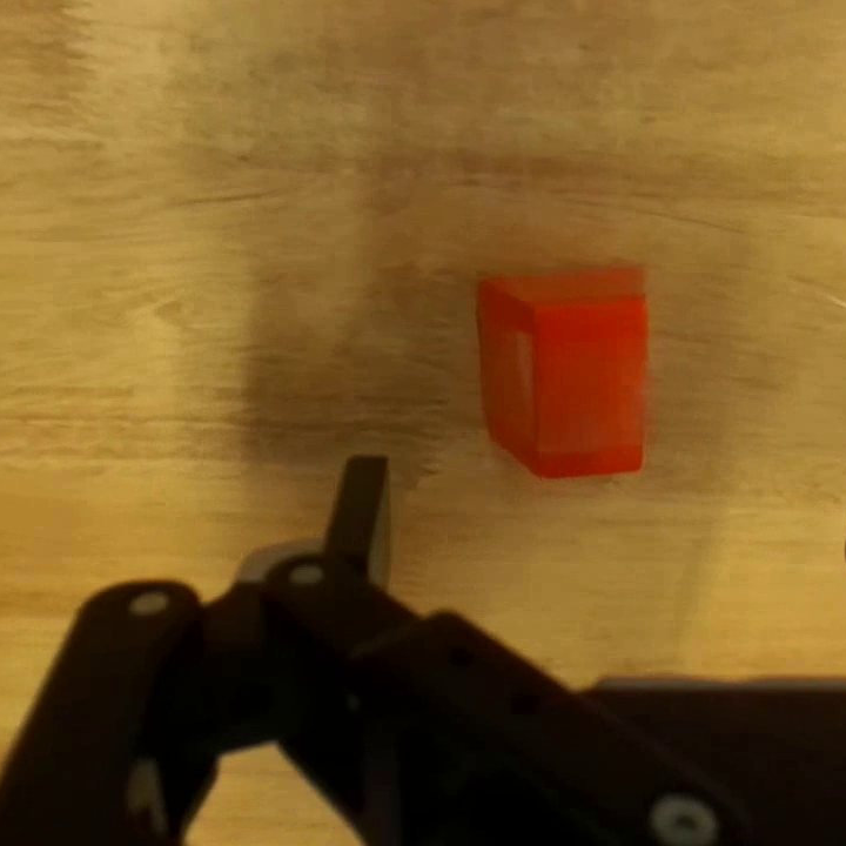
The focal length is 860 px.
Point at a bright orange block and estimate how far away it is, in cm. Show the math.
Location: (563, 324)
Edge pixels: (560, 274), (570, 475)
Span in the image = sqrt((570 - 560)^2 + (475 - 274)^2) = 201 px
Physical span ≈ 4.5 cm
Distance from the camera = focal length * physical span / span in the image = 860 * 4.5 / 201 = 19.3 cm
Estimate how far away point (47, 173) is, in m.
0.19
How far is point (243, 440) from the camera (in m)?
0.21
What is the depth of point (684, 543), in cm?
23.2
